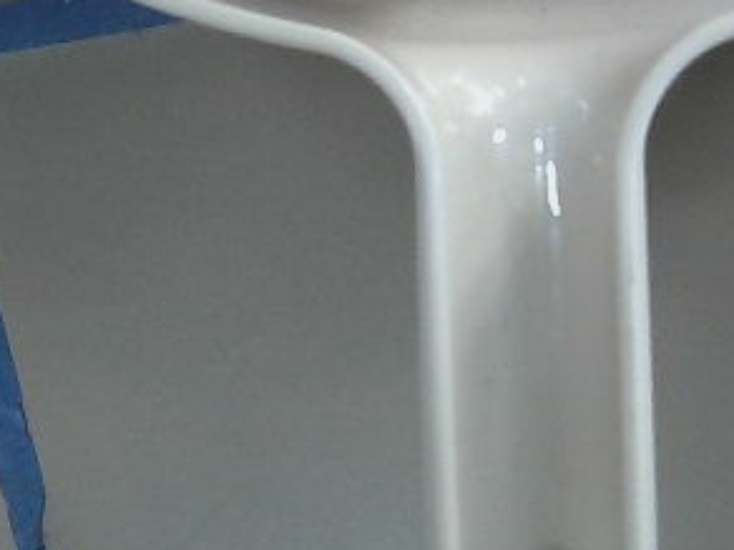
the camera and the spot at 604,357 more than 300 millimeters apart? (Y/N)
N

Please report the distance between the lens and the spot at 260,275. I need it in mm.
243

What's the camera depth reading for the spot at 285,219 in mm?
240

